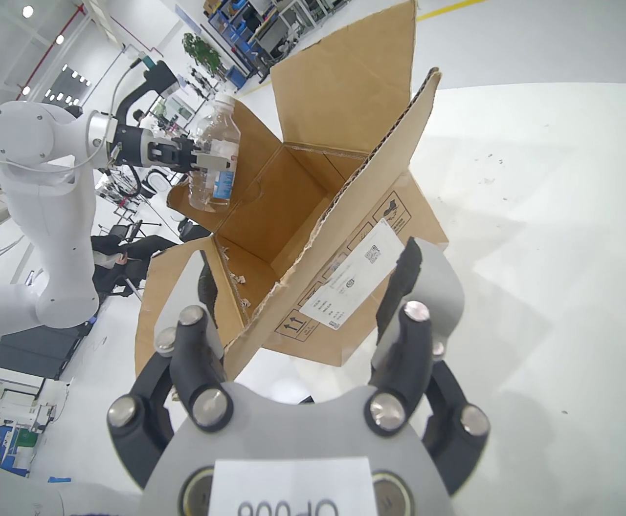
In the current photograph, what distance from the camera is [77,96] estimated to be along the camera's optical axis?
17.025 feet

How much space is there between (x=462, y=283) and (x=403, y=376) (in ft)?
0.895

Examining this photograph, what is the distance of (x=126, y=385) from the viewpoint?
94.10 inches

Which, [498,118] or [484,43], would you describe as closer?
[498,118]

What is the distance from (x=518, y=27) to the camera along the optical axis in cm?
108.3

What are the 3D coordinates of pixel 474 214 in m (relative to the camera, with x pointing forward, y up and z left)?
(0.305, 0.052, -0.233)

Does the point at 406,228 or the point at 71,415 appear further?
the point at 71,415

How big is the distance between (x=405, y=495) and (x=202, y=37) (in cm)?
713.3

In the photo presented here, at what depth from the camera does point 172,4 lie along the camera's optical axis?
4231 millimetres

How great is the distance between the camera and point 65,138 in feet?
0.883

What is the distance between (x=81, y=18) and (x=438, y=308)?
8.949m

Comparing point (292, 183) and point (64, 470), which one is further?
point (64, 470)

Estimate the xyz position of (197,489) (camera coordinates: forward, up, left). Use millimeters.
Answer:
(46, -49, 22)

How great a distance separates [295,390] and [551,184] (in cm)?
74.4

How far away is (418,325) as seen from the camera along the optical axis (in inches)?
2.92

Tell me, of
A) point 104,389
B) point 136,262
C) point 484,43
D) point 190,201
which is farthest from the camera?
point 104,389

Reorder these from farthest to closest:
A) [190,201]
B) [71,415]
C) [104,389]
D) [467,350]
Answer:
[71,415] > [104,389] > [190,201] > [467,350]

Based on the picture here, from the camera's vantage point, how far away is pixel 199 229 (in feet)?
7.381

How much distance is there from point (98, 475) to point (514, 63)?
4444mm

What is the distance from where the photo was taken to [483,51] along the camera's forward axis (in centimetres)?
118.8

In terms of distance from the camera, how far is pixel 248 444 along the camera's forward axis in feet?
0.169

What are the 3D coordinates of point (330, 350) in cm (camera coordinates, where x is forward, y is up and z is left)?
(29.2, -12.3, -3.4)

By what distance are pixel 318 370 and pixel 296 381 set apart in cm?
42.8
